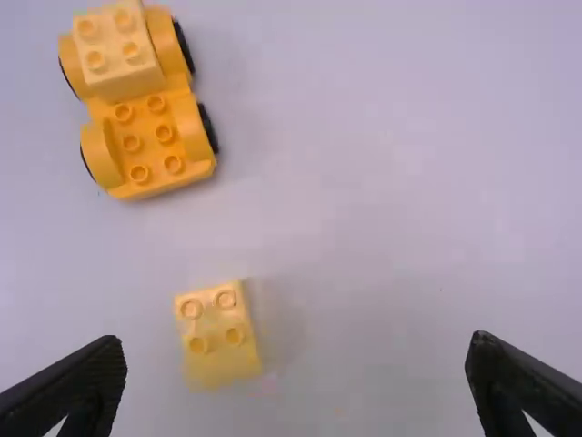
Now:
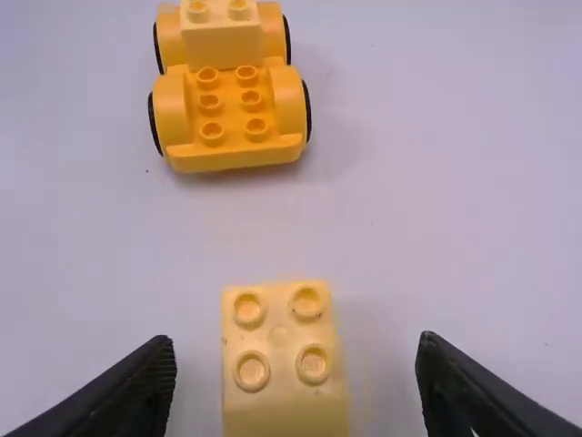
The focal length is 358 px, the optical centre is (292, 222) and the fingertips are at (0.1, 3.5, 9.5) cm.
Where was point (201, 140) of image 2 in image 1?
[132, 181]
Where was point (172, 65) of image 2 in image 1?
[87, 97]
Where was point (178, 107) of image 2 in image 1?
[106, 156]
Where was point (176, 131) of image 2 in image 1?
[110, 176]
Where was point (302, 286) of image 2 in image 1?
[221, 290]
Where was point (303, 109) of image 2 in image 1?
[205, 141]
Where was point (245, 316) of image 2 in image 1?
[189, 313]
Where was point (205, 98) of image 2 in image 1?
[127, 140]
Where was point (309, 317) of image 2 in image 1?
[228, 306]
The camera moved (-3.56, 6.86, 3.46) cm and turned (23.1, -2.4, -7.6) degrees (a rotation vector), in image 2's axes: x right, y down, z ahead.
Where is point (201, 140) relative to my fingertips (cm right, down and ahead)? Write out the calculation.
In image 1: (132, 181)
Lens distortion: small
With the camera's turn undone = (132, 181) rotated by (-23.1, 2.4, 7.6) degrees = (143, 307)
Parallax in y = 307 - 140 = 167 px
Pixels from centre = 307 - 222 = 85 px
Depth = (focal length * move down - pixels from centre * move ahead) / parallax = (358 * 6.86 - 85 * 3.46) / 167 = (2455.88 - 294.1) / 167 = 2161.78 / 167 = 12.9 cm
Right of the camera = (x - centre x) * depth / focal length = (201 - 292) * 12.9 / 358 = -3.3 cm
Down from the camera = (y - centre y) * depth / focal length = (140 - 222) * 12.9 / 358 = -3.0 cm
From the fingertips = (right, down, depth) - fingertips = (-3.3, -3.0, 12.9) - (0.1, 3.5, 9.5) = (-3.4, -6.5, 3.4) cm
Between the fingers? no
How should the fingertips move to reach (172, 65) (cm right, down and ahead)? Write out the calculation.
In image 1: (87, 97)
Lens distortion: small
With the camera's turn undone = (87, 97) rotated by (-23.1, 2.4, 7.6) degrees = (127, 224)
Parallax in y = 224 - 65 = 159 px
Pixels from centre = 224 - 222 = 2 px
Depth = (focal length * move down - pixels from centre * move ahead) / parallax = (358 * 6.86 - 2 * 3.46) / 159 = (2455.88 - 6.92) / 159 = 2448.96 / 159 = 15.4 cm
Right of the camera = (x - centre x) * depth / focal length = (172 - 292) * 15.4 / 358 = -5.2 cm
Down from the camera = (y - centre y) * depth / focal length = (65 - 222) * 15.4 / 358 = -6.8 cm
From the fingertips = (right, down, depth) - fingertips = (-5.2, -6.8, 15.4) - (0.1, 3.5, 9.5) = (-5.3, -10.3, 5.9) cm
Between the fingers? no
